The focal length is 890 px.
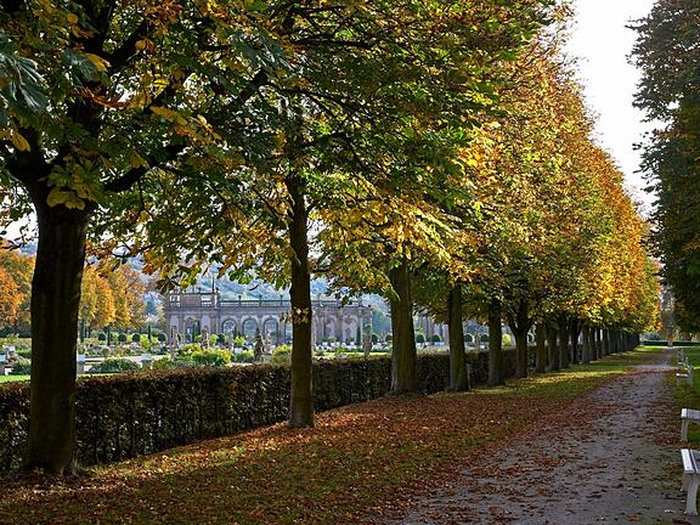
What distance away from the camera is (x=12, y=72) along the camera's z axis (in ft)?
16.3

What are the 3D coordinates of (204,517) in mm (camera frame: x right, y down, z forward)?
(-1401, 2461, 8712)

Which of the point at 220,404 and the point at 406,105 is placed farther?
the point at 220,404

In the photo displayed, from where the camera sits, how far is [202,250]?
1205 cm

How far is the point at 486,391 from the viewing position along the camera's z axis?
96.0ft

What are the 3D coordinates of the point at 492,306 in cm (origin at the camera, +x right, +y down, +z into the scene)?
(495, 154, 3082)

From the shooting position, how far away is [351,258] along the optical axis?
55.5ft

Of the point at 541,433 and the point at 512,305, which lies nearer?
the point at 541,433

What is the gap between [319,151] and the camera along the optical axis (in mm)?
11506

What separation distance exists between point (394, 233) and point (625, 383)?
23386mm

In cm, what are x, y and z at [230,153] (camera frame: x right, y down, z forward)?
(-115, -104, 864)

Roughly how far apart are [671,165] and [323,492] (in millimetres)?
11565

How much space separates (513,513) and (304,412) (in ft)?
28.9

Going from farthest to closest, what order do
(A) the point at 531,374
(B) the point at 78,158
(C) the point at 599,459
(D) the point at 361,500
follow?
(A) the point at 531,374, (C) the point at 599,459, (D) the point at 361,500, (B) the point at 78,158

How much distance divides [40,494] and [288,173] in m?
5.53

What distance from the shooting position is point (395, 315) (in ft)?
83.0

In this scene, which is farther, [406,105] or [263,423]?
[263,423]

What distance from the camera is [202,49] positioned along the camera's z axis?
9131mm

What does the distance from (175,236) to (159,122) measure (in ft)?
12.5

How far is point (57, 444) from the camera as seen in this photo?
10.8 metres

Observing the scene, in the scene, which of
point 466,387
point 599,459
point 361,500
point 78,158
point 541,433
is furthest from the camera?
point 466,387

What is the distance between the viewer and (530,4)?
11957mm

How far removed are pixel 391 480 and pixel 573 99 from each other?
21.7 metres
